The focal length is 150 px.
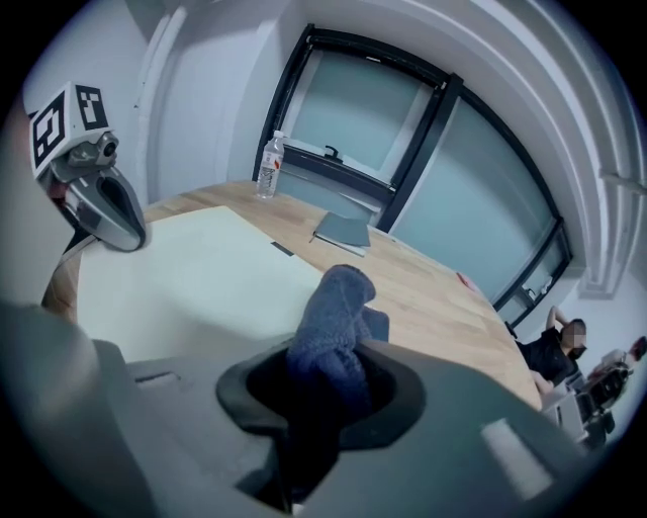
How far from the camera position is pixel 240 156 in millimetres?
704

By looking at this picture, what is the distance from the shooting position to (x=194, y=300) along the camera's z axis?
101 mm

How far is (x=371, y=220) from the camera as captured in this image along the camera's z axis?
1.011 metres

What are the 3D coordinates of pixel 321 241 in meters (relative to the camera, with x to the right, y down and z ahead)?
(-0.003, -0.041, 0.392)

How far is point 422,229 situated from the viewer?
0.978 m

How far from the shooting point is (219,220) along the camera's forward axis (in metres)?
0.205

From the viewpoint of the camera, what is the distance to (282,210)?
468mm

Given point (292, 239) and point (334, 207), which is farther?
point (334, 207)

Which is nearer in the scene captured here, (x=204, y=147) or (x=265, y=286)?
(x=265, y=286)

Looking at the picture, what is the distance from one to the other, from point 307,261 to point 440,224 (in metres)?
1.100

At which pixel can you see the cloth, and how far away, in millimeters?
(333,323), 76 millimeters

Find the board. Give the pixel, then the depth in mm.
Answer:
(193,284), 111 mm

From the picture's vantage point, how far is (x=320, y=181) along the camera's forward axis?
3.094 ft

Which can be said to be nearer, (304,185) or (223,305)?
(223,305)

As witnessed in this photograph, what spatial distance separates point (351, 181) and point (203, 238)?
905 millimetres

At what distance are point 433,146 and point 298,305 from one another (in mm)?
1044

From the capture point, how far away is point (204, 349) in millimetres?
78

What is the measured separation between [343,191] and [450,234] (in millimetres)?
859

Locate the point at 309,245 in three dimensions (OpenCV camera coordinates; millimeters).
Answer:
(-31, -28, 359)
